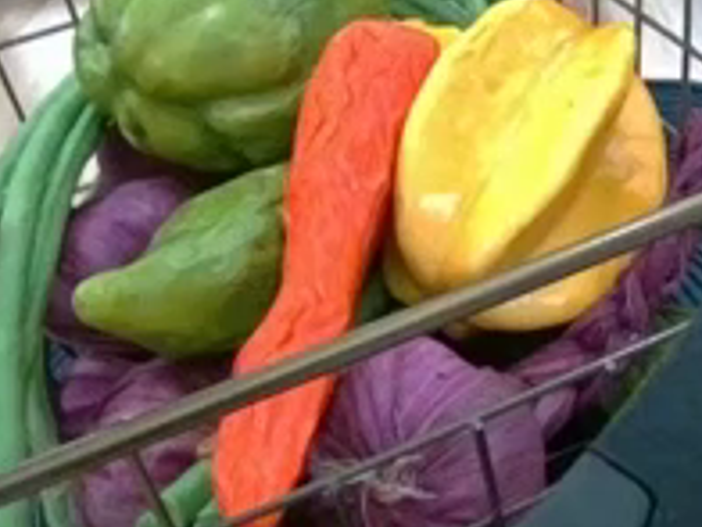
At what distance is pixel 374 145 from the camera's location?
276 mm

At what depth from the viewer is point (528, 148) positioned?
0.897 feet

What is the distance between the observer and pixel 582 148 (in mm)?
271

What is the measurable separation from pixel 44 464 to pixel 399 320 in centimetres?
5.3

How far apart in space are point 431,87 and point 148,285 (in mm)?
78

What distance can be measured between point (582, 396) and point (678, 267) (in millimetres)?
56

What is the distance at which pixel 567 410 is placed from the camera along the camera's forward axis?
0.810 feet

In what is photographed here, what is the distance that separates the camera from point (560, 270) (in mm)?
189

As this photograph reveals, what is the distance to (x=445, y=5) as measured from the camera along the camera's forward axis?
392 mm

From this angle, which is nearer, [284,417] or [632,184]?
[284,417]

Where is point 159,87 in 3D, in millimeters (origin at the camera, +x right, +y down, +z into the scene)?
(-45, -43, 301)

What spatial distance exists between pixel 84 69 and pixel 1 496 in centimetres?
16.1

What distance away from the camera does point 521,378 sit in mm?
243

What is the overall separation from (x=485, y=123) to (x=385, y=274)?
4.3cm

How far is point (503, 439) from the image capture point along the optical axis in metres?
0.229

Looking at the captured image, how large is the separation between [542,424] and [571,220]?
58mm

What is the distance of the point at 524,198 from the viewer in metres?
0.267

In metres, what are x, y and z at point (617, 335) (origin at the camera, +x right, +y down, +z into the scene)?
(0.062, 0.017, 0.268)

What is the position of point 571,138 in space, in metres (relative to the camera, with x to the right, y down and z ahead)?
(0.052, -0.030, 0.272)
